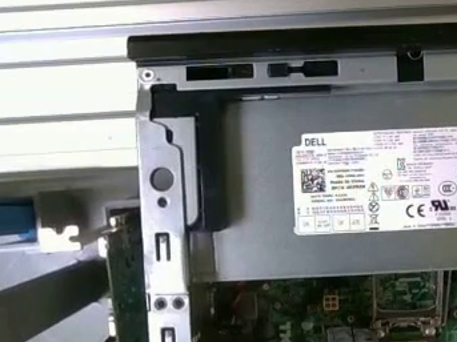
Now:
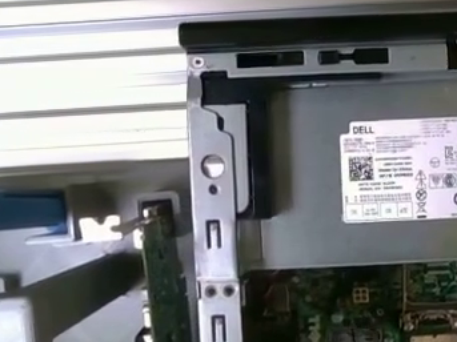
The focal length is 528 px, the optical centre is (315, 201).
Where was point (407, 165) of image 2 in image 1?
[359, 177]
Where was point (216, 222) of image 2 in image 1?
[165, 235]
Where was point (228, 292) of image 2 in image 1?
[178, 304]
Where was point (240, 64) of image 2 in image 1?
[189, 77]
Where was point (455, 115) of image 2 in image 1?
[407, 127]
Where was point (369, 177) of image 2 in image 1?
[321, 189]
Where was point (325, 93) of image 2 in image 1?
[277, 106]
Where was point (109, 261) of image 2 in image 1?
[82, 268]
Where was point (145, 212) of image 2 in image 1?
[112, 220]
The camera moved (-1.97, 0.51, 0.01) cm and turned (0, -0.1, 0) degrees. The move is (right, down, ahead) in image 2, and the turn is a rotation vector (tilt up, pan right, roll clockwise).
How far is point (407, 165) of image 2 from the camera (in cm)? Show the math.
Match in image 1: (359, 177)
Lens distortion: small
With the camera's turn undone = (359, 177) rotated by (0, 0.1, 0) degrees = (360, 177)
Shift in x = 360 - 407 = -47 px
Pixels from centre = 360 - 315 = 45 px
Depth = (focal length * move right - pixels from centre * move ahead) / shift = (528 * (-1.97) - 45 * 0.01) / (-47) = (-1040.16 - 0.45) / (-47) = -1040.61 / (-47) = 22.1 cm
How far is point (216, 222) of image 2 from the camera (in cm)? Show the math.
Match in image 1: (165, 235)
Lens distortion: small
With the camera's turn undone = (165, 235) rotated by (0, 0.1, 0) degrees = (166, 235)
Shift in x = 166 - 216 = -50 px
Pixels from centre = 166 - 315 = -149 px
Depth = (focal length * move right - pixels from centre * move ahead) / shift = (528 * (-1.97) - (-149) * 0.01) / (-50) = (-1040.16 - (-1.49)) / (-50) = -1038.67 / (-50) = 20.8 cm
